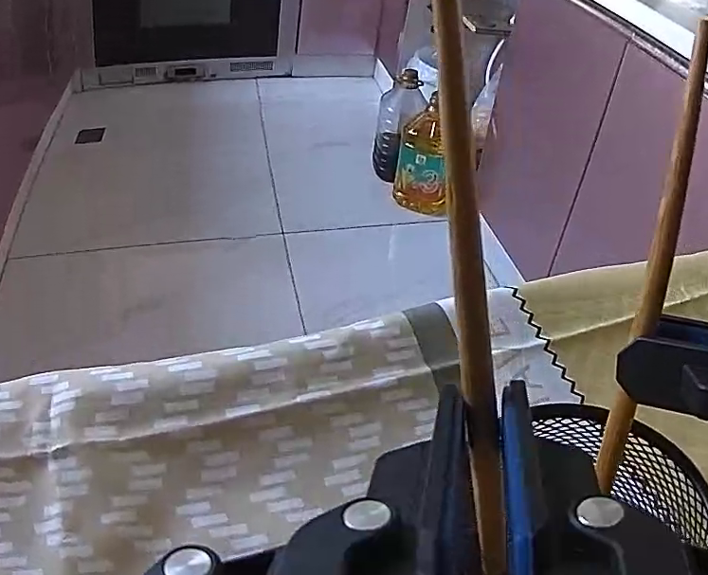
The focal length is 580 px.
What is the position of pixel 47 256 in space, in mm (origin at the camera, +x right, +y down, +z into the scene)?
(-818, -67, 1390)

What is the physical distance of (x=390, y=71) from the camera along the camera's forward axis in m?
2.149

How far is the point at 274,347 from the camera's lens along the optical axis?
284 millimetres

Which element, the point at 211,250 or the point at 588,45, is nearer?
the point at 588,45

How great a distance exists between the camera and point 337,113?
2058 mm

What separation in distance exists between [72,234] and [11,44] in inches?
21.86

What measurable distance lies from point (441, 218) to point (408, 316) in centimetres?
137.9

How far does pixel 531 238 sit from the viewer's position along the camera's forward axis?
1.256 meters

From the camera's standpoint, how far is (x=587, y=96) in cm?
96.7

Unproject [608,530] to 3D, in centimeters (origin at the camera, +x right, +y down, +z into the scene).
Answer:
(3.4, 3.5, 7.1)

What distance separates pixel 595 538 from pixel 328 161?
180.6cm

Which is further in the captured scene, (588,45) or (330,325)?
(330,325)

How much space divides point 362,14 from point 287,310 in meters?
1.386

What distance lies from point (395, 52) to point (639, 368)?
2.143 metres

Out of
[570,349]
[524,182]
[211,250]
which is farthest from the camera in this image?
[211,250]

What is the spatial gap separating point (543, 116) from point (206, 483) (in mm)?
1091

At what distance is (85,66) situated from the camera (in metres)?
1.996

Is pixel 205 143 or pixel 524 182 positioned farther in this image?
pixel 205 143

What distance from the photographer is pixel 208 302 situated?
4.383 feet

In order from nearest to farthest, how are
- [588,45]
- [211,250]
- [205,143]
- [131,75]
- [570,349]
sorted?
[570,349]
[588,45]
[211,250]
[205,143]
[131,75]

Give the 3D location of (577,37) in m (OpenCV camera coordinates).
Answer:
(0.404, -0.471, 0.962)

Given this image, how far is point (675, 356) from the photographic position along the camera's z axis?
125 mm

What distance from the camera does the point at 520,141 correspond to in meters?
1.250
